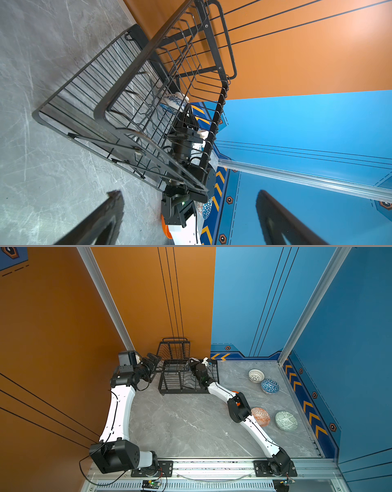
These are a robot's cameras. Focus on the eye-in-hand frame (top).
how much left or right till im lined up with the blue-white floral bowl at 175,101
left: 41 millimeters
